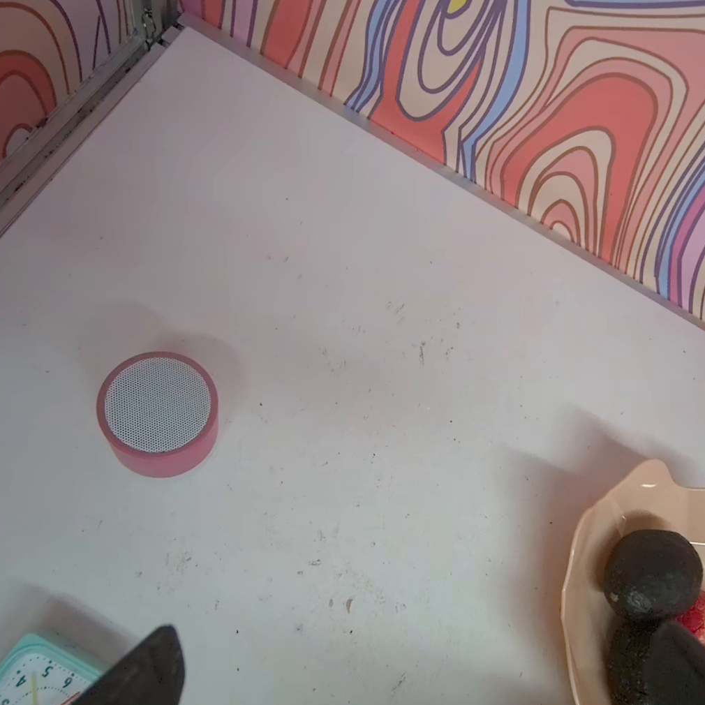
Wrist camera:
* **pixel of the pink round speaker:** (158,412)
